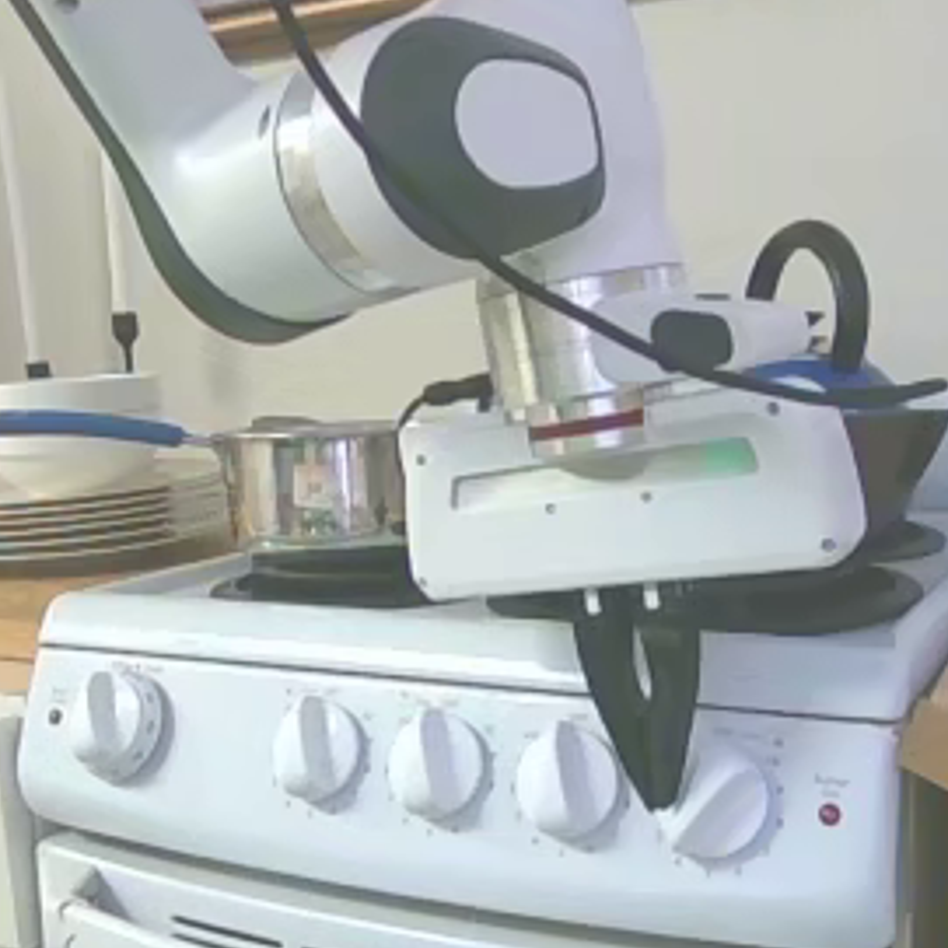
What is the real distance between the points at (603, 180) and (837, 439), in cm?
13.4
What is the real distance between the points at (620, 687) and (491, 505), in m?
0.09
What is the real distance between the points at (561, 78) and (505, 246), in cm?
6.4
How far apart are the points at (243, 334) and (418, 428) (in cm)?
10.0
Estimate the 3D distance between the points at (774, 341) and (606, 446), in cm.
8.3
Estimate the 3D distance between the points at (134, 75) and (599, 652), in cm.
29.4
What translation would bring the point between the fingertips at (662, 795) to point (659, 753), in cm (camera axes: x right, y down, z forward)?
-0.3, -2.1, -1.4
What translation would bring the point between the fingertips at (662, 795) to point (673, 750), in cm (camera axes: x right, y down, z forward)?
0.2, -2.3, -1.7
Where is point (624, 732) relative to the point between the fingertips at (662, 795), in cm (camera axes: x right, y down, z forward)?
-1.7, -2.8, -0.7
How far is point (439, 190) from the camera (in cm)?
46.0
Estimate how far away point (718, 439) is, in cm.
53.8
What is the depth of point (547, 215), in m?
0.49
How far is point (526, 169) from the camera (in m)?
0.48
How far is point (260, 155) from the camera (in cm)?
49.5
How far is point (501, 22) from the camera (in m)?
0.50
